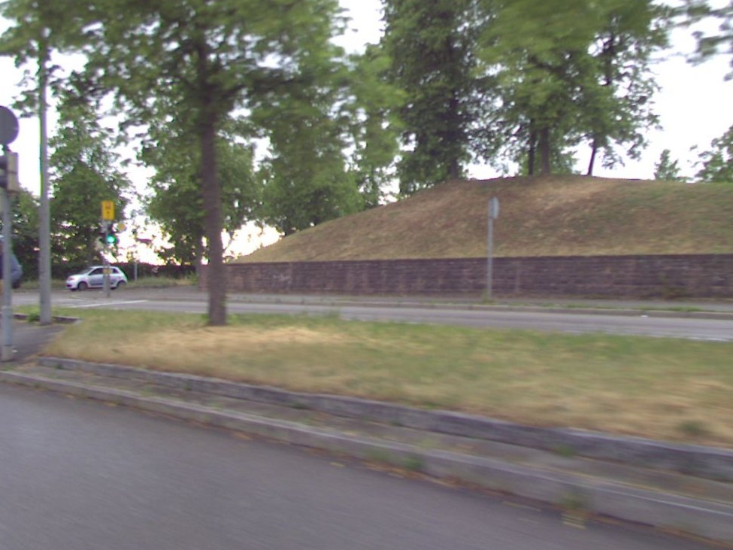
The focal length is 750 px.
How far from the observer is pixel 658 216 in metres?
23.9

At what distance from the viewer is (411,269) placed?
84.2ft

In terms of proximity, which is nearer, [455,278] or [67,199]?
[455,278]

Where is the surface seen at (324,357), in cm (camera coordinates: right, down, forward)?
(-48, 94, 884)

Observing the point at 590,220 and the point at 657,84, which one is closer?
the point at 590,220

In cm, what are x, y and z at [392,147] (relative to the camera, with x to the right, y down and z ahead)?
(41, -186, 1109)

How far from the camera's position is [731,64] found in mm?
7443

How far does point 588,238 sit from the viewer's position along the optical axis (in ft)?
79.9

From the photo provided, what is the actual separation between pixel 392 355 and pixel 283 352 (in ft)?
4.37

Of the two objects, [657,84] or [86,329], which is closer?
[86,329]

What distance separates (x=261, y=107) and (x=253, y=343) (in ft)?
11.3

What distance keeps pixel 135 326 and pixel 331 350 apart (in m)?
6.30

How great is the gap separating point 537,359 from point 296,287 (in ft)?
68.5

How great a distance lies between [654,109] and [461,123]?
1005 cm

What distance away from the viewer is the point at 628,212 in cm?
2508

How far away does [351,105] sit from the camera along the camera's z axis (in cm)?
998

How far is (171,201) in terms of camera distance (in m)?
42.7

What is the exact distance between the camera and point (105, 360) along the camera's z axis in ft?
30.6

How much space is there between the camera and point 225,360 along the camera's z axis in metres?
8.91

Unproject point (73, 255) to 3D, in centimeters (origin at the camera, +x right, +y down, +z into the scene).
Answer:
(-2345, -154, 6090)

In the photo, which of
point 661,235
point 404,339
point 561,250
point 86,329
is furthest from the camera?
point 561,250

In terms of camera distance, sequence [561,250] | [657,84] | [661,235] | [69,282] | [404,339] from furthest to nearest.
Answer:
1. [69,282]
2. [657,84]
3. [561,250]
4. [661,235]
5. [404,339]

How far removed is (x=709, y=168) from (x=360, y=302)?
16.8 m
